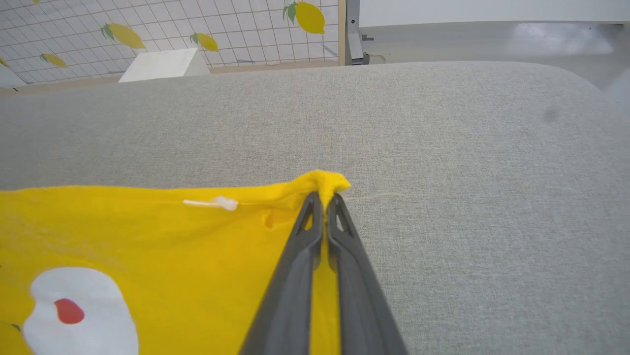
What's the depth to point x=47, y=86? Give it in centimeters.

Point x=47, y=86 sits about 88.3 centimeters away.

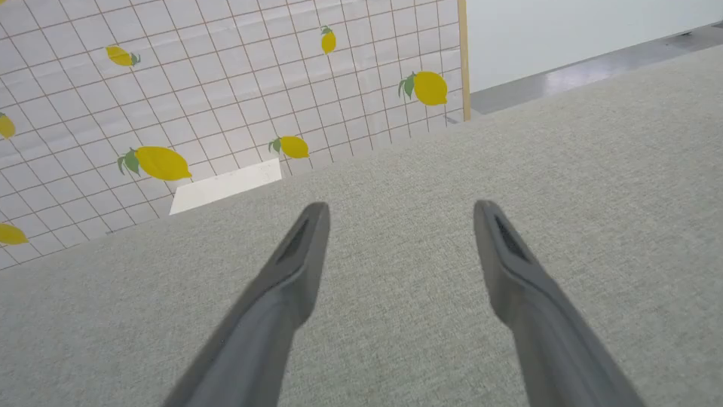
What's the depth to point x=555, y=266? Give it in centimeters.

Point x=555, y=266 sits about 17.8 centimeters away.

